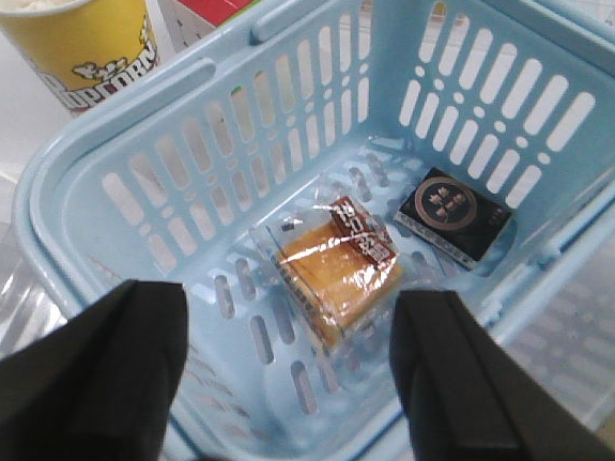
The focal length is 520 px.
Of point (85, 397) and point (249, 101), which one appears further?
point (249, 101)

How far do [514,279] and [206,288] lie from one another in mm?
256

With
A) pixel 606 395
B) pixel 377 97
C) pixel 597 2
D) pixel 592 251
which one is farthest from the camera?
pixel 597 2

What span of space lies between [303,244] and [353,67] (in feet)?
0.468

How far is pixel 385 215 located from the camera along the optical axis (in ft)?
1.475

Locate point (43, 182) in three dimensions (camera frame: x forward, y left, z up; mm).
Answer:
(257, 131, 24)

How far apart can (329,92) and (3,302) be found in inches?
12.44

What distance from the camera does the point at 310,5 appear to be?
1.075ft

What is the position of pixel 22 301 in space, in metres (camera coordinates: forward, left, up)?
(0.433, 0.234, -0.058)

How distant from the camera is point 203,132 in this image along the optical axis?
0.328 m

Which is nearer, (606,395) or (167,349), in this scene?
(167,349)

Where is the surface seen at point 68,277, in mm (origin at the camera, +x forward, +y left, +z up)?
(237, 108, -21)

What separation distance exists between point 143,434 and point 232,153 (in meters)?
0.302

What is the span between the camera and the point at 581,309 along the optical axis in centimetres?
41.8

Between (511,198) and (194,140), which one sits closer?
(194,140)

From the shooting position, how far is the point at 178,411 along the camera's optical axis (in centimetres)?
21.0

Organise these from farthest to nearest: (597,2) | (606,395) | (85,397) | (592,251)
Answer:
(597,2), (606,395), (592,251), (85,397)

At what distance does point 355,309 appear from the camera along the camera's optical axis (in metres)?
0.370

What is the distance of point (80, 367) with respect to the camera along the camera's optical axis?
8.2 cm

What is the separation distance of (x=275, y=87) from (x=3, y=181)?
300 mm

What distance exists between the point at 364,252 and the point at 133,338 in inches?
11.56

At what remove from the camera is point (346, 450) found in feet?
0.668

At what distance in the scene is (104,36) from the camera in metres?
0.369
